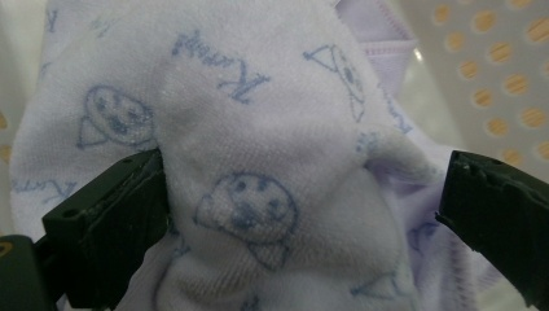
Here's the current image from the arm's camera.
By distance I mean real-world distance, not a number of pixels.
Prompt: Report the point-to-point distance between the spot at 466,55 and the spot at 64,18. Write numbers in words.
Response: seventeen centimetres

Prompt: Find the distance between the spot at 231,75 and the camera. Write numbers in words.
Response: seven centimetres

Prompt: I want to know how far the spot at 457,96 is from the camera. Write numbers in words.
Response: fourteen centimetres

